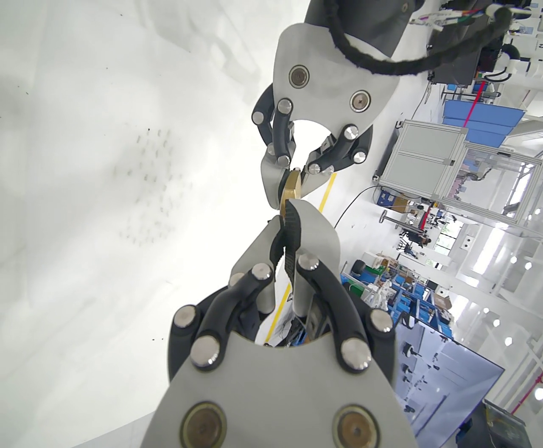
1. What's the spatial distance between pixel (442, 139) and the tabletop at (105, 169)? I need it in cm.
320 cm
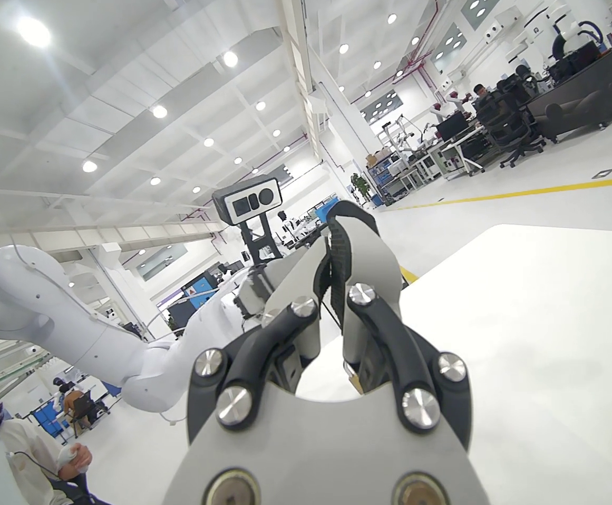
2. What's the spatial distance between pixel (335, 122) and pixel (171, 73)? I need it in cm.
358 cm
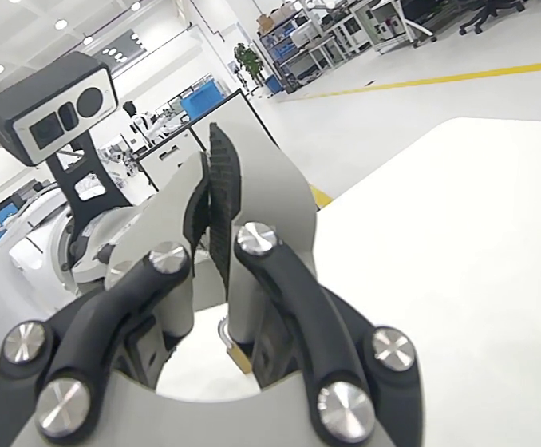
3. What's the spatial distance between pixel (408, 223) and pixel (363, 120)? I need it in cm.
327 cm
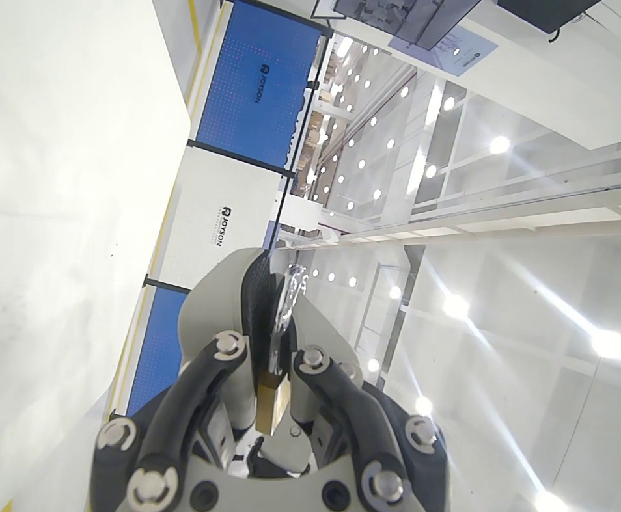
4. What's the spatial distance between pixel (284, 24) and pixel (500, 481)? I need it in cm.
850 cm
